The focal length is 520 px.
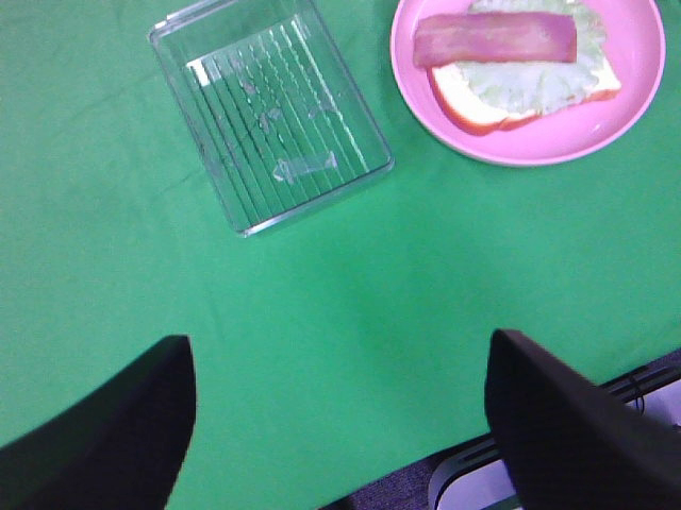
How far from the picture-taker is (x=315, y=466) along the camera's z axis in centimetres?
39.8

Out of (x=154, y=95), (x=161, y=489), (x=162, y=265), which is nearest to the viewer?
(x=161, y=489)

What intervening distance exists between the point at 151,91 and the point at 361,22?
0.196 m

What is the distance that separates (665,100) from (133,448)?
47.8cm

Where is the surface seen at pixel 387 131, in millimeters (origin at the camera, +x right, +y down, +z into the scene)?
(42, -85, 445)

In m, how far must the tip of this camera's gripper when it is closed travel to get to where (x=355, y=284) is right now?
0.302

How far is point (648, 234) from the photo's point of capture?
1.351ft

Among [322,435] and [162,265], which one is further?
[162,265]

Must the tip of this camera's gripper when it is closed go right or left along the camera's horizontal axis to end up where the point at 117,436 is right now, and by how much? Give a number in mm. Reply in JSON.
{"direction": "left", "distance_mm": 34}

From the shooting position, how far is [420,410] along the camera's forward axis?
0.400 meters

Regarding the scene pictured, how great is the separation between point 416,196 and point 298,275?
0.384 feet

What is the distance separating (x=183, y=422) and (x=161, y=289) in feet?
1.124

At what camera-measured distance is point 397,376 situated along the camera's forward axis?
15.98 inches

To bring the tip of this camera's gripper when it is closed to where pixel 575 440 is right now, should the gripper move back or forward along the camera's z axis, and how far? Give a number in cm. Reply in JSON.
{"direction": "back", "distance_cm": 3.8}

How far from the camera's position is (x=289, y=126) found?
17.78 inches

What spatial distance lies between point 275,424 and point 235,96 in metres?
0.277

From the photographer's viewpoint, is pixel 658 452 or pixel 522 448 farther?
pixel 522 448

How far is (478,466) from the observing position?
0.398 m

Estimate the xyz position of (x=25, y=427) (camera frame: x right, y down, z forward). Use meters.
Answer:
(-0.249, 0.156, 0.421)

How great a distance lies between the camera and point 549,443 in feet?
0.301

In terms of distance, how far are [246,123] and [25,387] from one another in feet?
0.922

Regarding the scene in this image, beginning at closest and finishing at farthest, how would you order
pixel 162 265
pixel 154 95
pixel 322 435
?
pixel 322 435 → pixel 162 265 → pixel 154 95

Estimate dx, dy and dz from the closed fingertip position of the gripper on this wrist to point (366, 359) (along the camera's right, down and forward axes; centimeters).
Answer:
(2.2, 6.8, 28.9)

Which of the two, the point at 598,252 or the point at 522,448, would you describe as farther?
the point at 598,252

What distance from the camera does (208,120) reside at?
0.459 meters

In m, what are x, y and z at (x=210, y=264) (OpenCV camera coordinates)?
(-0.106, 0.027, 0.435)

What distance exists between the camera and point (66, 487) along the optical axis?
0.066 meters
